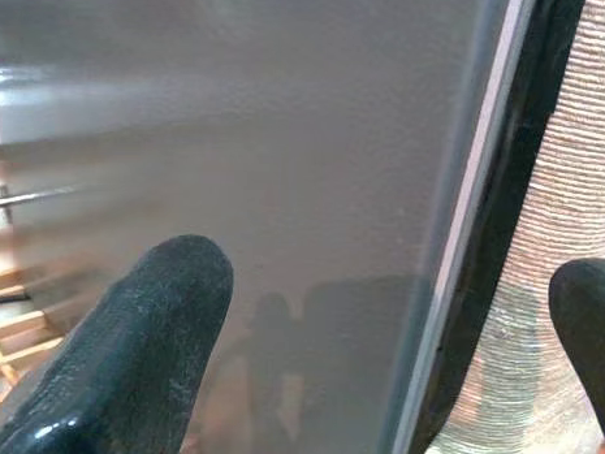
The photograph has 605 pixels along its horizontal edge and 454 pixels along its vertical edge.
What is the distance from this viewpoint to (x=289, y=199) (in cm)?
20.0

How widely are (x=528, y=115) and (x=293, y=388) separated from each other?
0.524 ft

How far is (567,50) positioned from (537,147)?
23 millimetres

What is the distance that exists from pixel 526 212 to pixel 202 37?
5.54 inches

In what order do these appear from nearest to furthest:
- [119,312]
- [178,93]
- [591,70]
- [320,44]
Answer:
[119,312] < [591,70] < [320,44] < [178,93]

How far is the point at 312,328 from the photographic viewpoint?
213 millimetres

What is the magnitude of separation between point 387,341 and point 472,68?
97mm

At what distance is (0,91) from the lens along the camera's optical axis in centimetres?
42.0

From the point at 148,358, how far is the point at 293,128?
0.424ft

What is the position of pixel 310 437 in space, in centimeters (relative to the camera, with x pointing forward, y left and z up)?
(23.8, -0.4, -9.4)

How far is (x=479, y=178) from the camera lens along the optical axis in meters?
0.140

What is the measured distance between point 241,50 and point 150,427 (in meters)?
0.154

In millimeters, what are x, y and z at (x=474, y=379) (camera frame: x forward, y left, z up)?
(166, -55, -49)

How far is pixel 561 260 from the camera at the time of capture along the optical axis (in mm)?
142

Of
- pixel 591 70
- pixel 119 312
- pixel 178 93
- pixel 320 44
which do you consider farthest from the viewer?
pixel 178 93

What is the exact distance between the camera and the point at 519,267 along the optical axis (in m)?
0.143

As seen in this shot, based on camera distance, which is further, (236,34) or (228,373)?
(228,373)

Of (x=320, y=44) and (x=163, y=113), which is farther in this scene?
(x=163, y=113)

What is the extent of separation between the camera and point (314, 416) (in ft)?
0.760

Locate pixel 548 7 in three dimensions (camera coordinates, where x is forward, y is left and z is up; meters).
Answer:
(0.116, -0.056, 0.050)

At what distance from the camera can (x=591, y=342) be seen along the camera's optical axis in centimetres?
8.7

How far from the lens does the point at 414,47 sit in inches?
5.64

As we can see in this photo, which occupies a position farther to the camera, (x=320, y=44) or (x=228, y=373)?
(x=228, y=373)
